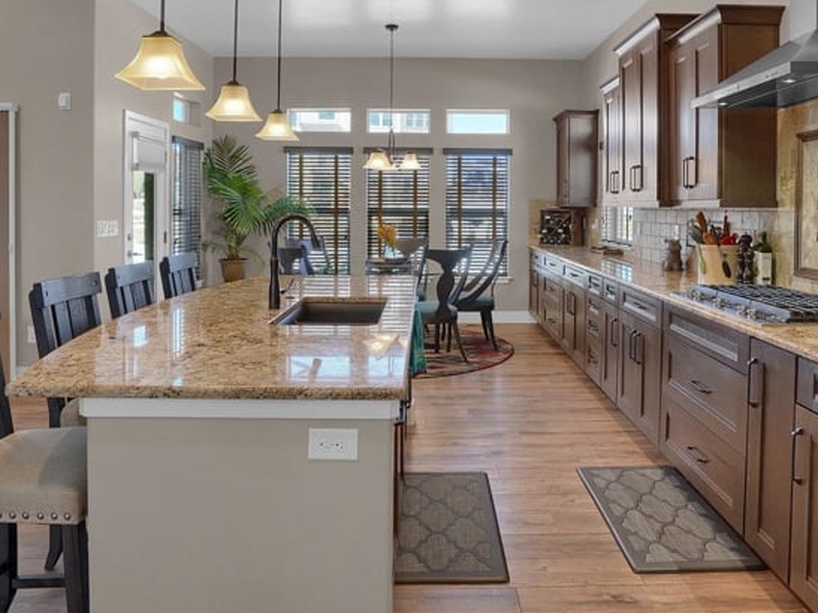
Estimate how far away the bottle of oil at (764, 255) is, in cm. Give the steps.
Endpoints: (762, 231), (765, 285)
Actual span: about 28.7 cm
Span in pixels = sqrt((765 - 762)^2 + (285 - 231)^2) = 54 px
Focal length: about 660 px
Depth = focal length * actual span / span in pixels = 660 * 28.7 / 54 = 350.8 cm
